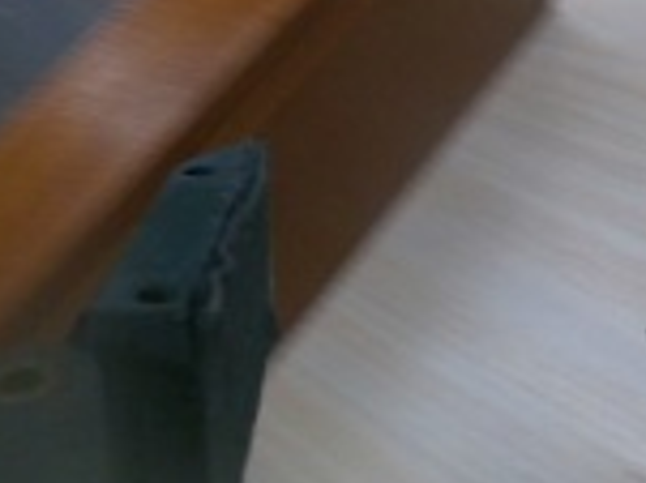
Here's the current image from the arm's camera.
If you stretched a string from the point at (455, 151) straight to the point at (631, 173), how long would it be?
3.4 centimetres
Does the gap between the lens and the point at (194, 382) exceed 3 centimetres? Write 1 for yes and 0 for no.
1
Now find how far the point at (489, 450) is from the point at (348, 66).
6.8 centimetres
What's the z-distance of the point at (66, 220) from the camera?
12.8 centimetres
